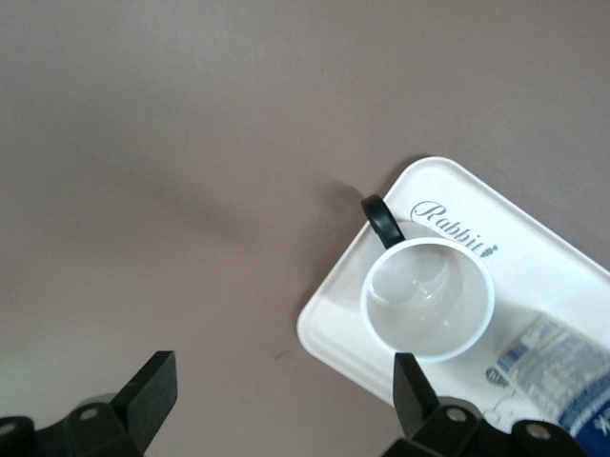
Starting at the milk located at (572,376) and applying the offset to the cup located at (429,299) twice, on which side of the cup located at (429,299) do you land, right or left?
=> left
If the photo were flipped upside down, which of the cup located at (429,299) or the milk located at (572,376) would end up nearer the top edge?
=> the milk
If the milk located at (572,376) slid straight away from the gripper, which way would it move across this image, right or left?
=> right
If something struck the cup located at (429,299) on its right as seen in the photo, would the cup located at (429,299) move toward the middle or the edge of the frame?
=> the middle
